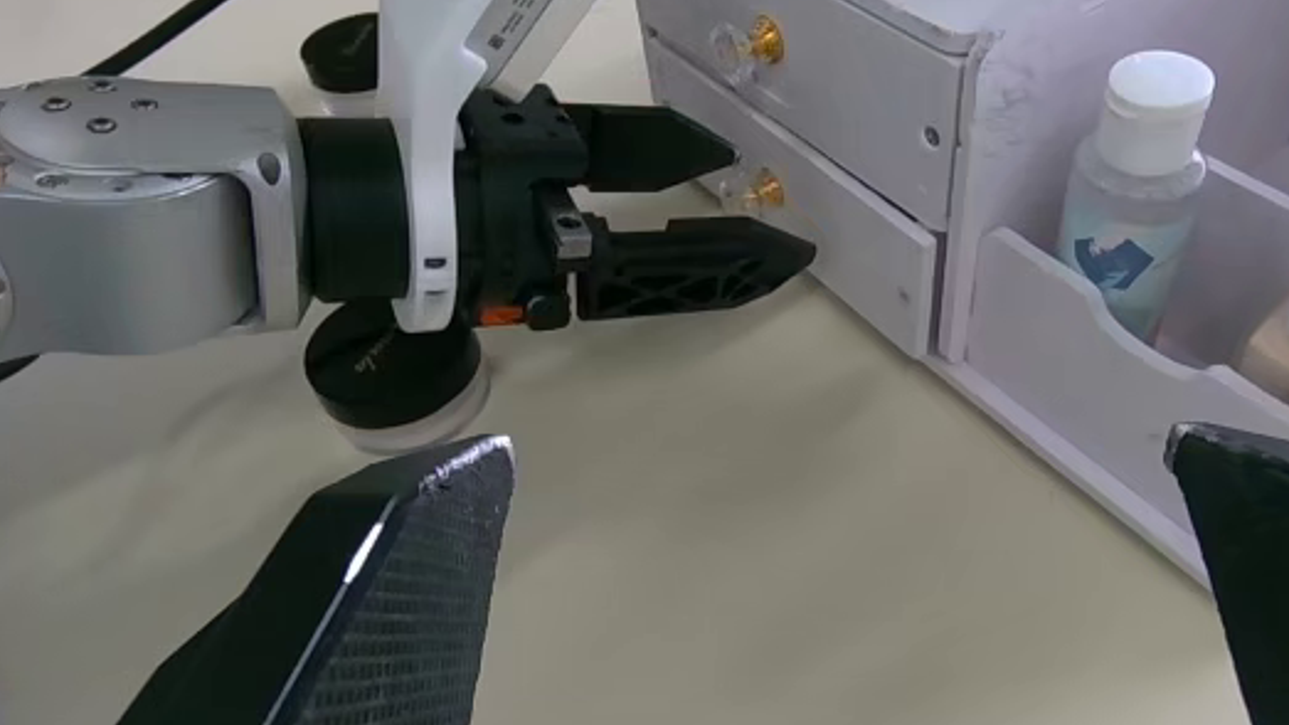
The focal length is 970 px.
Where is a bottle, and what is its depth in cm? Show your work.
Position in the image: (1134, 183)
Edges: (1105, 303), (1168, 51)
Apparent size = √((1168 - 1105)² + (303 - 51)²) = 260 px
Real size ≈ 6.1 cm
Distance = focal length × real size / apparent size = 970 × 6.1 / 260 = 22.8 cm
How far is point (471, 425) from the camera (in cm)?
31.2
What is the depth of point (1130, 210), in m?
0.224
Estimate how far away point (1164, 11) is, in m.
0.257
